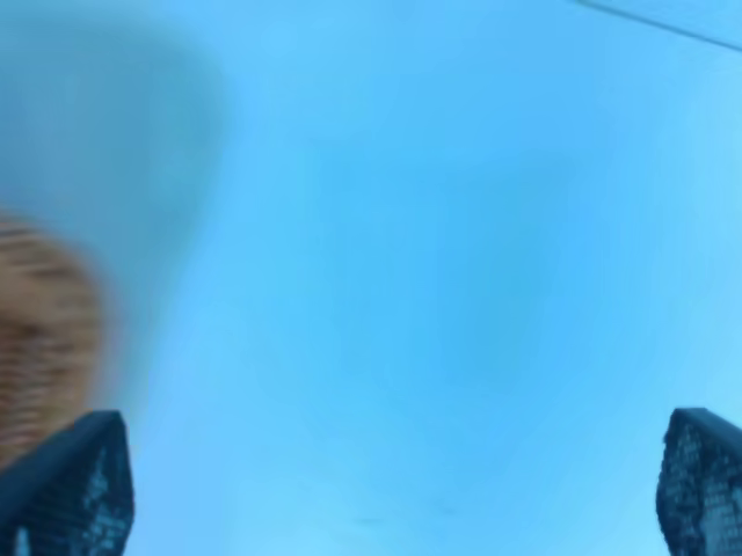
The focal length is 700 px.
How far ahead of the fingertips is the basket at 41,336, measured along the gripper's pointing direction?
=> 16.4 centimeters
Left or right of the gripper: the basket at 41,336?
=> left
